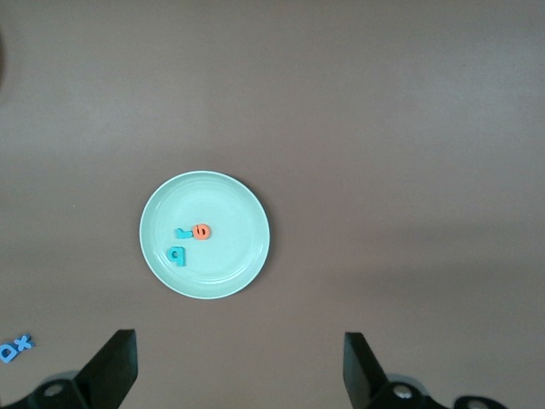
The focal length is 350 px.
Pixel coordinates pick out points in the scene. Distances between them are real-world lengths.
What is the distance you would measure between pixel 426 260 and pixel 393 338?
0.451ft

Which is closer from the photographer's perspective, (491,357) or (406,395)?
(406,395)

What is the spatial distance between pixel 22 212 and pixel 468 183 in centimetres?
70.2

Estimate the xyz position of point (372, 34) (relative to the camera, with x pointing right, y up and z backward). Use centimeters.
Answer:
(14.3, 24.5, -51.1)

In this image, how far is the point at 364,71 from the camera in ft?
1.700

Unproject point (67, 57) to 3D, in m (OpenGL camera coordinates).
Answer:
(-0.309, 0.220, -0.526)

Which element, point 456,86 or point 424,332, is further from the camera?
point 424,332

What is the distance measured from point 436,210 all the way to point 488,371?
283mm

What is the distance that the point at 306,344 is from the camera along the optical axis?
57.5 cm

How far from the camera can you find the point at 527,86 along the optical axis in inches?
20.28

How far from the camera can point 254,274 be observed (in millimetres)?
539

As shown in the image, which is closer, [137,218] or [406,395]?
[406,395]

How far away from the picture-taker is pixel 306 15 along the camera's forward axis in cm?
51.0

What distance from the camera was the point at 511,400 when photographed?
57.5cm

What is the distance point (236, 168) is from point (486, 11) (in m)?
0.419

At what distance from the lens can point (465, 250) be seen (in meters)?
0.548

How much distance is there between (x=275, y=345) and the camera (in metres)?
0.577

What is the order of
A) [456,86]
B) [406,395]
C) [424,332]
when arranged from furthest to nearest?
[424,332], [456,86], [406,395]

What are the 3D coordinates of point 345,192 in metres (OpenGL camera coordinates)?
(0.111, 0.019, -0.541)

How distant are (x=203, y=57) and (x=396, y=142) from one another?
31.3cm

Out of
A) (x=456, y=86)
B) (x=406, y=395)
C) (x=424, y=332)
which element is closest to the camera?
(x=406, y=395)

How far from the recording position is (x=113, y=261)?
0.566 metres

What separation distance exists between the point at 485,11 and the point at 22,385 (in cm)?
95.0
